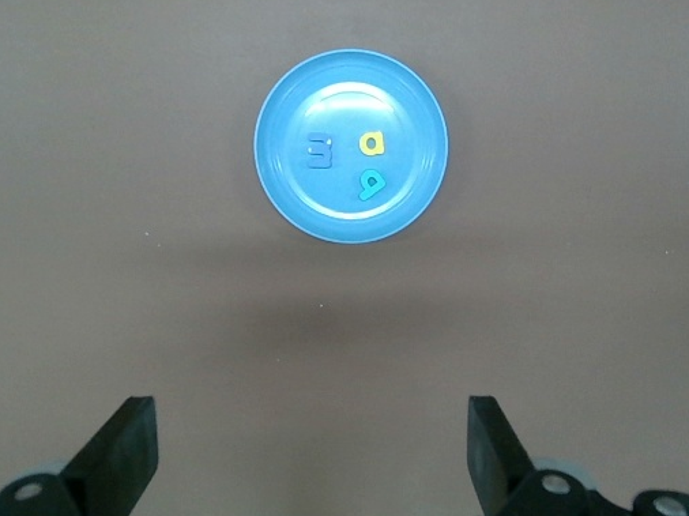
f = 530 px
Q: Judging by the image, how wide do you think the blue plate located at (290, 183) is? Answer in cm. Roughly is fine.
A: 20
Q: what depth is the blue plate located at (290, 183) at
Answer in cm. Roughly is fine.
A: 56
